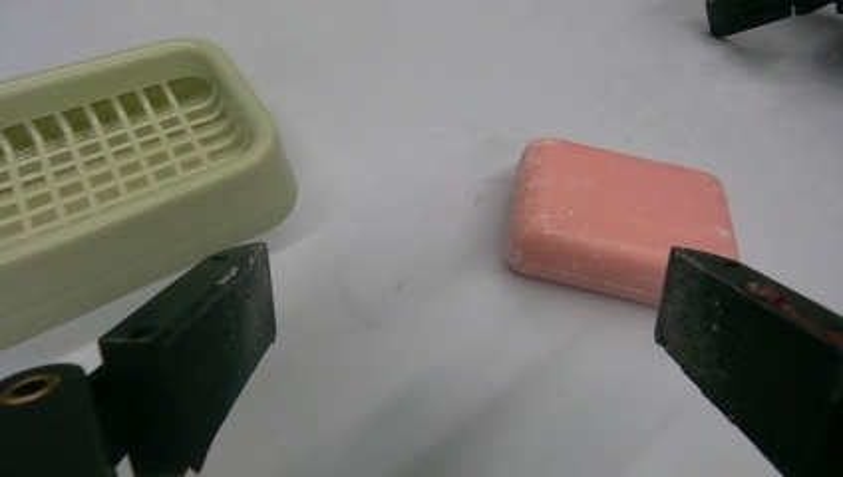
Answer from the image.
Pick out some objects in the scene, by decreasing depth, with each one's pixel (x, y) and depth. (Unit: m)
light green soap dish: [124, 171], 0.158 m
pink soap bar: [583, 217], 0.144 m

